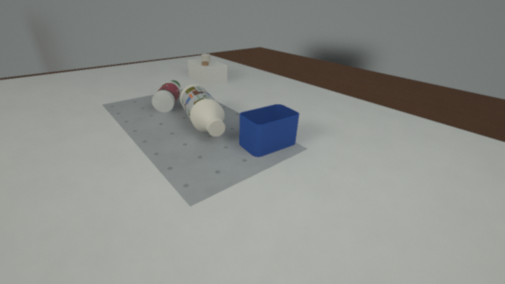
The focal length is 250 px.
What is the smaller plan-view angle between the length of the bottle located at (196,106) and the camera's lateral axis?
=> approx. 65 degrees
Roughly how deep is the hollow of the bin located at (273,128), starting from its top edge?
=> approx. 5.5 cm
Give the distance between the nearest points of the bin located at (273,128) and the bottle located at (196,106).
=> approx. 2.4 cm
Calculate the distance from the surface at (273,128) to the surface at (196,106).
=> approx. 14.7 cm
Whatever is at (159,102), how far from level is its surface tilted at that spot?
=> approx. 90 degrees
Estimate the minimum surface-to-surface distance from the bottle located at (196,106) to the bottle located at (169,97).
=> approx. 1.6 cm
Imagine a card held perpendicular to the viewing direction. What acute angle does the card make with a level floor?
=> approx. 60 degrees
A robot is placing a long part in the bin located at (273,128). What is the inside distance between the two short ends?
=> approx. 8.9 cm
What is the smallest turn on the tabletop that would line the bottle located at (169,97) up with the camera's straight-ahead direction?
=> approx. 4 degrees
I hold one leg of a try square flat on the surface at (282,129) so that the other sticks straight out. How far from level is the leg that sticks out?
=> approx. 0 degrees
